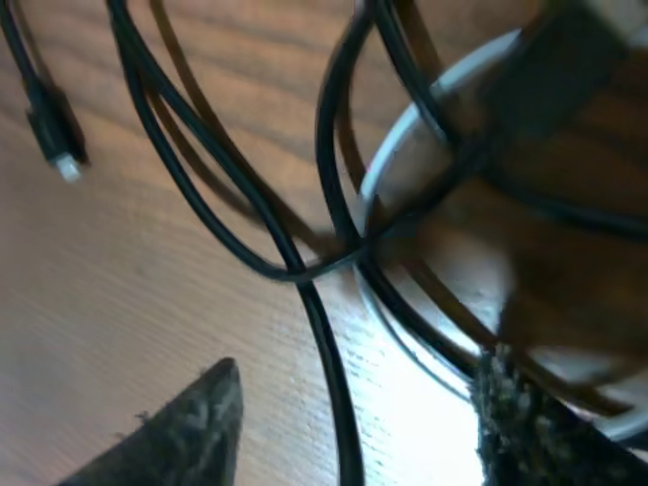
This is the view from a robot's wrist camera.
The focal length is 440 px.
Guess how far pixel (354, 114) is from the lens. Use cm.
10.7
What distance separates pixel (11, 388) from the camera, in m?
0.235
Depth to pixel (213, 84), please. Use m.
0.125
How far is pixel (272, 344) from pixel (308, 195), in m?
0.050
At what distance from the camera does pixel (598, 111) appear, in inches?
3.2
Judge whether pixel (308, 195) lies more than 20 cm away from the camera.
No
